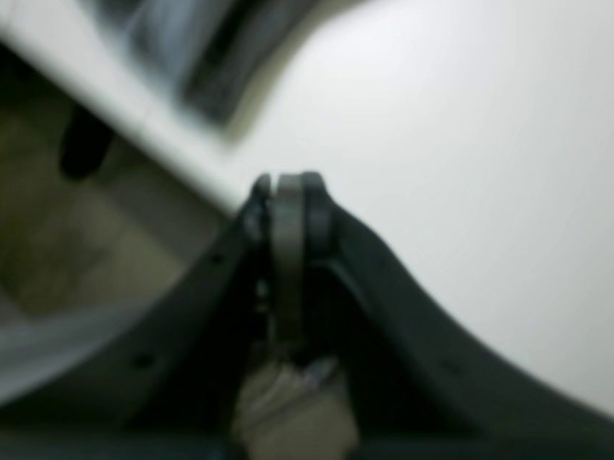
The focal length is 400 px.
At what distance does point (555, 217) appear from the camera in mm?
136

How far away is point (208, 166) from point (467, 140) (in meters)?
0.114

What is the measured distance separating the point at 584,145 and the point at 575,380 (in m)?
0.078

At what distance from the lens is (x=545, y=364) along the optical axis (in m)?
0.140

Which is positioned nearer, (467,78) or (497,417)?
(497,417)

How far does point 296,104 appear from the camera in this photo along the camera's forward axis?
6.78 inches

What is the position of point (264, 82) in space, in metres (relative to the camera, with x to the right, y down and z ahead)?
(-0.019, -0.066, 0.178)

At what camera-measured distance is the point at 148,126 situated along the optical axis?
0.674 feet

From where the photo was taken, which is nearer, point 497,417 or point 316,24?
point 497,417

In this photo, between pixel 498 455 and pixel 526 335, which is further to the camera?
pixel 526 335

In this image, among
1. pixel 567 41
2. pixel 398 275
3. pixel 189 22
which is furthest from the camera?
pixel 189 22

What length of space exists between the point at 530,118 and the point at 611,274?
5.7 cm

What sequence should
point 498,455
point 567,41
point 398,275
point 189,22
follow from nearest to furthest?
point 498,455
point 398,275
point 567,41
point 189,22

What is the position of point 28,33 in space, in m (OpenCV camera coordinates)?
(-0.176, -0.124, 0.244)

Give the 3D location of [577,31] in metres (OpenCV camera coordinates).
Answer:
(0.088, -0.065, 0.131)

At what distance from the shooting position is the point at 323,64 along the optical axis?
0.548ft

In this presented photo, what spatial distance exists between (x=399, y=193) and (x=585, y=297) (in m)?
0.070

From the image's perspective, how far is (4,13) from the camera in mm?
255

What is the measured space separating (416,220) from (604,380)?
0.079 meters

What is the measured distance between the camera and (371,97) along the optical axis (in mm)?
159

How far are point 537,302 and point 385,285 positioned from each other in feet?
0.301

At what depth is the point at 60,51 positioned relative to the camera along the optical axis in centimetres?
23.2

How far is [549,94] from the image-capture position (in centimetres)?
13.5
